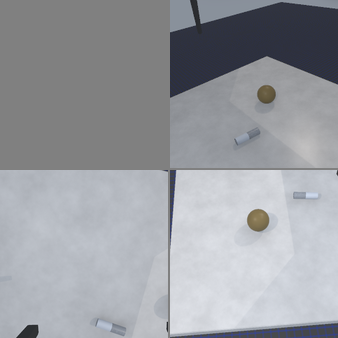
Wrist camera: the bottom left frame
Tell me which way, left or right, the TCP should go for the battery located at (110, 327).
To center on the battery located at (110, 327), the arm must translate right.
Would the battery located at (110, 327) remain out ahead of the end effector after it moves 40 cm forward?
No.
